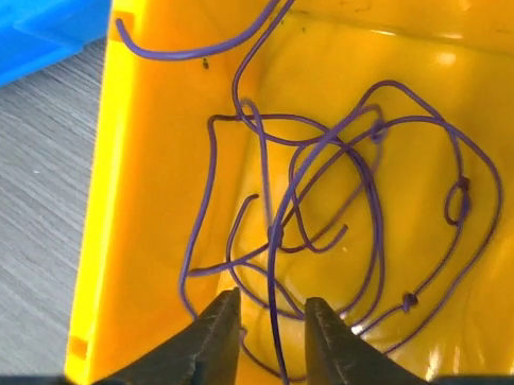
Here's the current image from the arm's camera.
Suppose the picture is shown in a mirror. Does the yellow bin at (507,69) then appear on the right?

no

Would a gripper entering from the right border of the photo reach the yellow bin at (507,69) sooner than one entering from the left border?

yes

